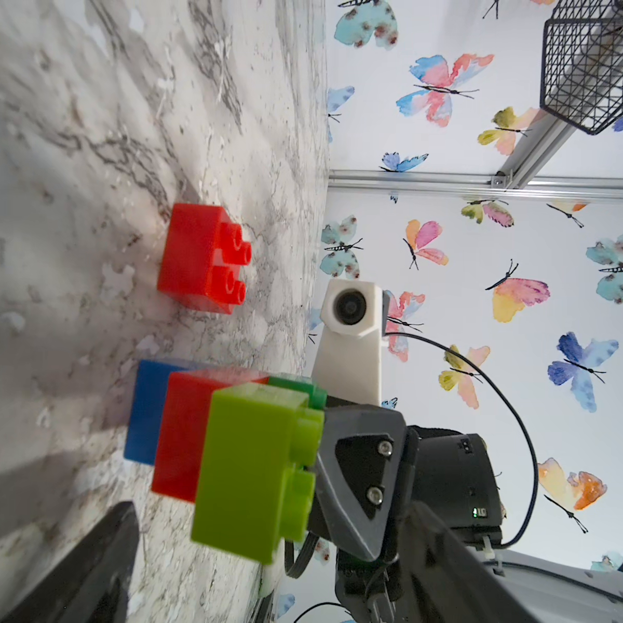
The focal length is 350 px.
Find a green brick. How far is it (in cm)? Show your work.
Pixel: (264, 429)
Edge pixels: (201, 464), (314, 481)
Apparent size = sqrt((314 - 201)^2 + (481 - 464)^2) = 114 px
Real size ≈ 2.7 cm
Depth = focal length * real size / apparent size = 350 * 2.7 / 114 = 8.3 cm
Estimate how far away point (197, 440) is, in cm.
9.5
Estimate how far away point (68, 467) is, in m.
0.092
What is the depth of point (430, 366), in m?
0.727
